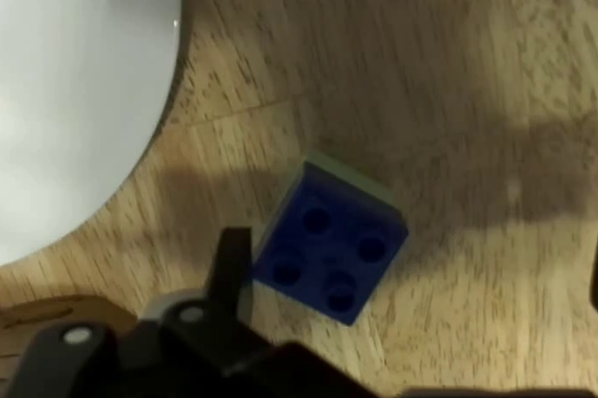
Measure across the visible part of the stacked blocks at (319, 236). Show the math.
Real size ≈ 3.3 cm
Endpoints: (277, 211), (383, 274)
Size in the image = √((383 − 277)² + (274 − 211)²) = 123 px
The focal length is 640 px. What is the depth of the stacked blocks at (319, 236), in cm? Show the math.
Distance from the camera = focal length × real size ÷ size in the image = 640 × 3.3 ÷ 123 = 17.2 cm
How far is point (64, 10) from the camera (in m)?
0.187
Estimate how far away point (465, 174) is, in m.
0.204
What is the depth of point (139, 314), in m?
0.222
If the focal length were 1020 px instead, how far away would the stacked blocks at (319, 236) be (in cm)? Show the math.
Distance from the camera = focal length × real size ÷ size in the image = 1020 × 3.3 ÷ 123 = 27.4 cm
